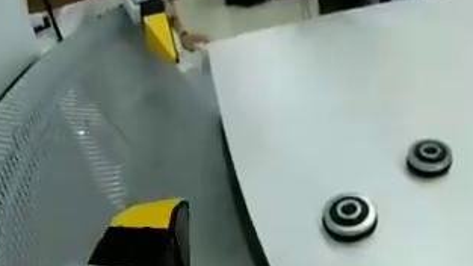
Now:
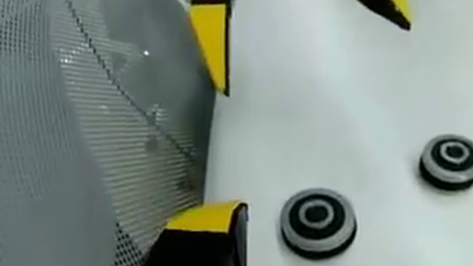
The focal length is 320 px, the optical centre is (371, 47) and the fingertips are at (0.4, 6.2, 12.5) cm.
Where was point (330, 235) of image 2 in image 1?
[360, 222]
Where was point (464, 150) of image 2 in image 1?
[437, 148]
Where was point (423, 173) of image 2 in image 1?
[410, 166]
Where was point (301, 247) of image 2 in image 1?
[340, 233]
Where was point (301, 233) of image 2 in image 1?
[340, 223]
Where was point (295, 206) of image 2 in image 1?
[333, 206]
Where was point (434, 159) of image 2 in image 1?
[416, 157]
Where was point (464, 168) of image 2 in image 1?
[439, 160]
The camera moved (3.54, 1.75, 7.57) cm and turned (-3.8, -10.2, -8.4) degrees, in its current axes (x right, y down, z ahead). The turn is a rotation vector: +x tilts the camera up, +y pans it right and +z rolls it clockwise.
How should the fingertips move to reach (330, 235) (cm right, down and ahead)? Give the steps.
In image 1: (360, 222)
Lens distortion: noticeable, but triangulation still works here
With the camera's turn undone = (360, 222) rotated by (3.8, 10.2, 8.4) degrees = (393, 197)
Disparity in x = 393 - 330 = 63 px
Pixels from centre = 393 - 371 = 22 px
Depth = (focal length * move right - pixels from centre * move ahead) / disparity = (320 * 3.54 - 22 * 7.57) / 63 = (1132.8 - 166.54) / 63 = 966.26 / 63 = 15.3 cm
Right of the camera ≈ -2.2 cm
Down from the camera ≈ 10.3 cm
Offset = (right, down, depth) - fingertips = (-2.2, 10.3, 15.3) - (0.4, 6.2, 12.5) = (-2.6, 4.1, 2.8) cm
If I closed now, would that point be between the fingertips? no
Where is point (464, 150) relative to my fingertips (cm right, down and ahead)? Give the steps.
In image 1: (437, 148)
Lens distortion: too large to triangulate
Estimated depth ≈ 20.0 cm
Right of the camera ≈ 6.3 cm
Down from the camera ≈ 6.9 cm
Offset = (right, down, depth) - fingertips = (6.3, 6.9, 20.0) - (0.4, 6.2, 12.5) = (5.9, 0.7, 7.5) cm
If I closed now, would that point be between the fingertips? no
